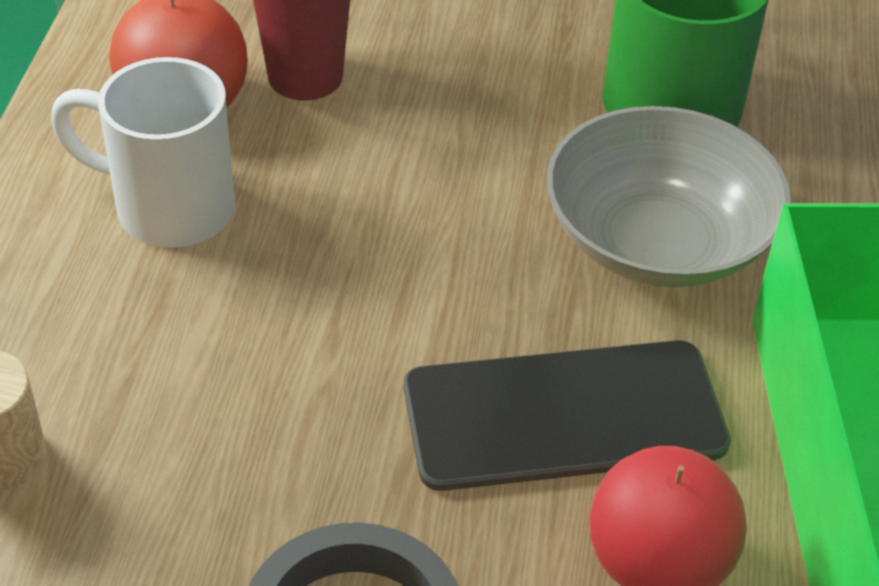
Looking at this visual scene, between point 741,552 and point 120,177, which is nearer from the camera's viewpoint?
point 741,552

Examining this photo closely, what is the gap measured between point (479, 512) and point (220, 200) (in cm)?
24.0

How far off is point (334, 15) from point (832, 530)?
1.386ft

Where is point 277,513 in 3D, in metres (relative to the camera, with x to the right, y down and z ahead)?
(-0.078, 0.107, 0.747)

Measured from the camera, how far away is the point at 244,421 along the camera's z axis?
784mm

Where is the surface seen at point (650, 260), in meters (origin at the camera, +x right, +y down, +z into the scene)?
(0.118, -0.018, 0.865)

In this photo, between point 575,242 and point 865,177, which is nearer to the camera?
point 575,242

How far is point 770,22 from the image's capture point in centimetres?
102.4

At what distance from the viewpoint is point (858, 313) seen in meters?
0.836

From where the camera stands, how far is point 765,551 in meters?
0.740

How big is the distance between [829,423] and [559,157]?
0.803ft

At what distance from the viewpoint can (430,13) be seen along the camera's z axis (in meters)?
1.020

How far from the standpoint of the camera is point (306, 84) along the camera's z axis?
945mm

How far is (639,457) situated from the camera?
27.63 inches

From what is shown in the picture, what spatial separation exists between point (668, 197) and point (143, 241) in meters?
0.303

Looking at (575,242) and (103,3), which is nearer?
(575,242)

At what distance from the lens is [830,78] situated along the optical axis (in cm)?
98.6
